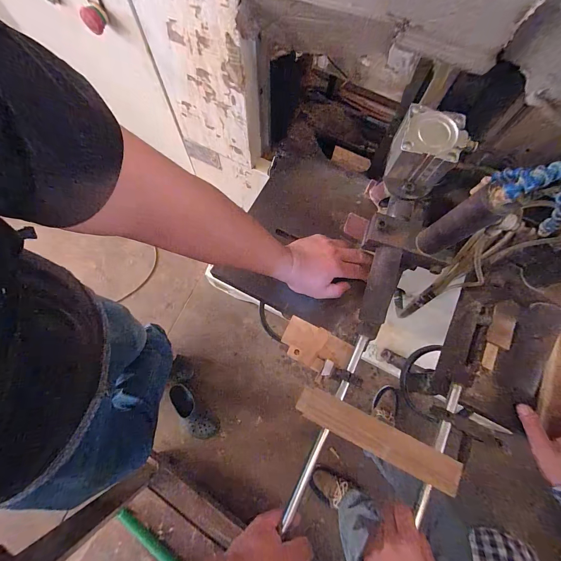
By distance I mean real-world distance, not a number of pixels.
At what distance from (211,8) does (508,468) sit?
6.271 feet

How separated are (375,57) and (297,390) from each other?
1.14m

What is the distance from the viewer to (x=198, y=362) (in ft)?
4.22

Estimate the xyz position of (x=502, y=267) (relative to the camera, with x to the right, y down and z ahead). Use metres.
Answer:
(0.316, -0.019, 0.409)

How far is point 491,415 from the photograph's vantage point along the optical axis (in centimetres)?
45.8

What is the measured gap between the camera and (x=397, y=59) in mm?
1361

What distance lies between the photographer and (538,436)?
42.1 centimetres

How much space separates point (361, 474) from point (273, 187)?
1174 millimetres

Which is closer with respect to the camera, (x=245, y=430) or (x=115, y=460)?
(x=115, y=460)

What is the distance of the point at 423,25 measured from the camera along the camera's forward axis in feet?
1.12

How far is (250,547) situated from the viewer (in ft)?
1.21

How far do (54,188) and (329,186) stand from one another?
47.3 cm

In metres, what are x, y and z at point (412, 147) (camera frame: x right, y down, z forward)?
(0.179, -0.180, 0.390)

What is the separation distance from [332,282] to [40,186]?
393 mm

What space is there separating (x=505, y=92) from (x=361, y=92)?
0.63m

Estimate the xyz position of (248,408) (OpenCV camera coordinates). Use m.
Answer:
(-0.134, 0.544, 1.217)

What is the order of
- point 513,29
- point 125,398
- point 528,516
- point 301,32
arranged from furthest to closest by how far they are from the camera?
point 528,516
point 125,398
point 301,32
point 513,29

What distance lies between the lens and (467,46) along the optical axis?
0.35 m

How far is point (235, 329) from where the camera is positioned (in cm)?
134.3

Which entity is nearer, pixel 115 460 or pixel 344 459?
pixel 115 460

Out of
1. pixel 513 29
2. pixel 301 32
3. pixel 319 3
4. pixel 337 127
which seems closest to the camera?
pixel 513 29

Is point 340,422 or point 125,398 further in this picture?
point 125,398

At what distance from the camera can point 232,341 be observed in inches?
52.05
